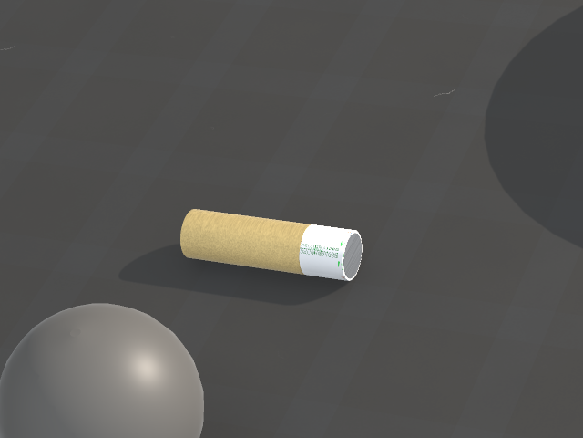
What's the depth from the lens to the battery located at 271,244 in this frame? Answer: Roughly 28.4 in from the viewpoint.
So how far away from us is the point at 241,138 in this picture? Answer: Approximately 31.4 in.
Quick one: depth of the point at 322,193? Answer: About 30.0 in.
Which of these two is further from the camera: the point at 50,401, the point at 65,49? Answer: Farther: the point at 65,49
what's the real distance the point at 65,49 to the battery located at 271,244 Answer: I get 7.6 in.
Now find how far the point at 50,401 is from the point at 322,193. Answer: Estimated: 7.2 in.
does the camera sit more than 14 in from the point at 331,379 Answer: yes
